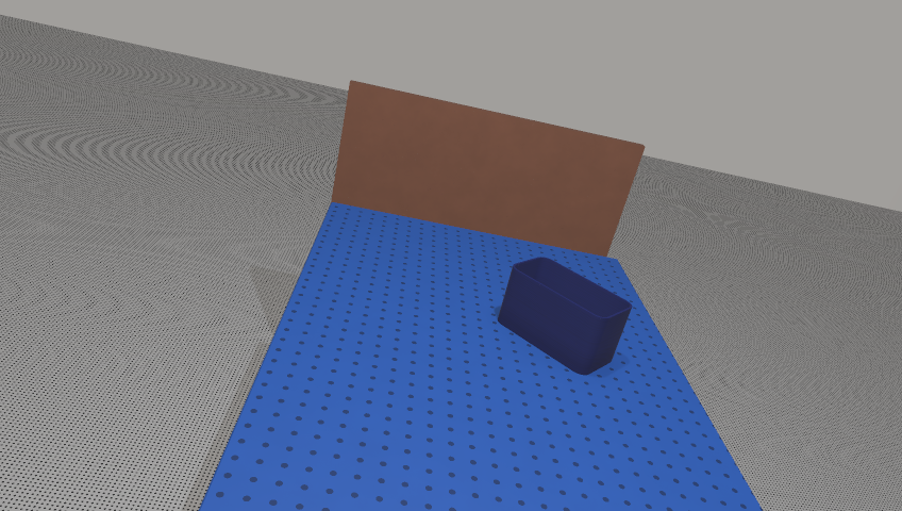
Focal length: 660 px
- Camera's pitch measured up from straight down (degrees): 66
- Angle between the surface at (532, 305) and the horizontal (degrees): 90
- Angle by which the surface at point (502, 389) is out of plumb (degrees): 90
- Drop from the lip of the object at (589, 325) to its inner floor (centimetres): 9.8
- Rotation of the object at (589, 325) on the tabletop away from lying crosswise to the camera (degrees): 44
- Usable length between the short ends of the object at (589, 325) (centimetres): 17.7
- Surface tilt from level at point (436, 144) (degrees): 90
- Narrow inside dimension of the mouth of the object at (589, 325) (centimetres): 9.4
